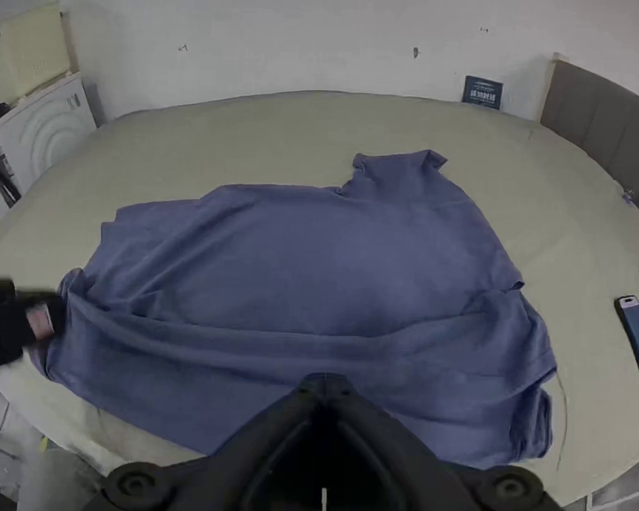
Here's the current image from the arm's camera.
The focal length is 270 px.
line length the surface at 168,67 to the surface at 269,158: 98.6 centimetres
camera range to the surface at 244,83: 97.3 centimetres
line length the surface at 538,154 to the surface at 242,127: 81.6 centimetres
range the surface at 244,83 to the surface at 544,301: 122.4 centimetres
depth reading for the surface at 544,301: 26.3 centimetres
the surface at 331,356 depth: 23.0 centimetres
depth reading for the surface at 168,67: 92.7 centimetres
